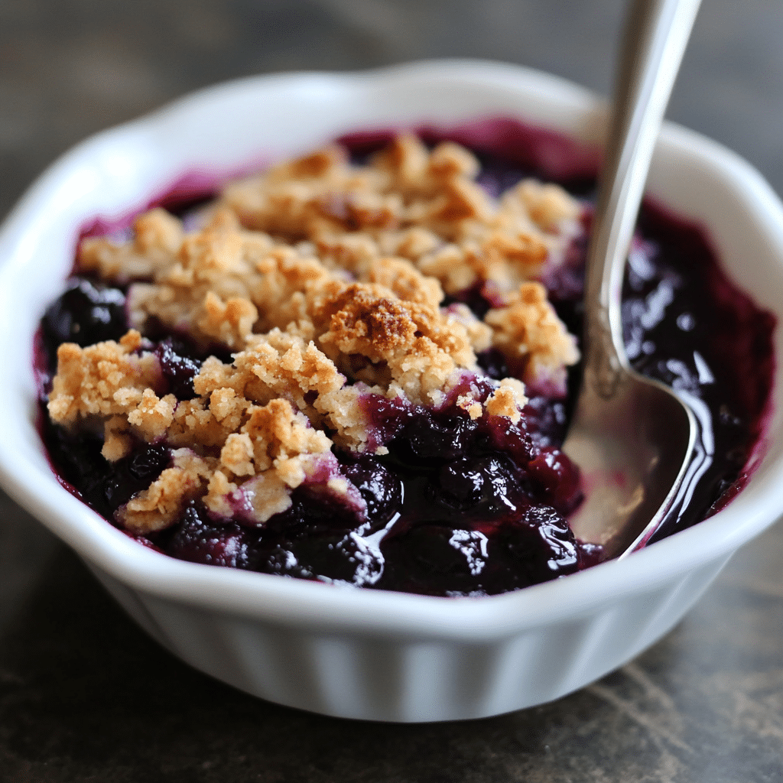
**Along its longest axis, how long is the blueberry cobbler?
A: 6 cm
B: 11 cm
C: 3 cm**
B: 11 cm

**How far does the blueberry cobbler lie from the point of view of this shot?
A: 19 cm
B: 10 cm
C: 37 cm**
A: 19 cm

